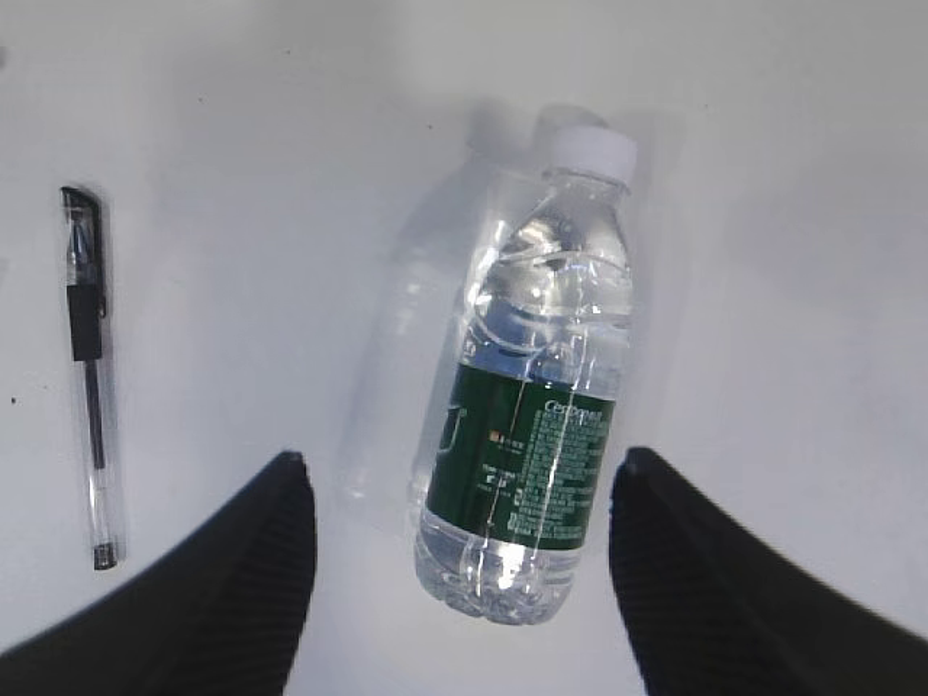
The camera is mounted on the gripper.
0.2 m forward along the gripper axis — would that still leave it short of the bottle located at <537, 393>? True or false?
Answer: false
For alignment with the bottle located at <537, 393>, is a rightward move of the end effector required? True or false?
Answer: true
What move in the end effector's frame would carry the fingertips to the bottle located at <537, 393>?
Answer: right: 0.028 m; down: 0.047 m; forward: 0.105 m
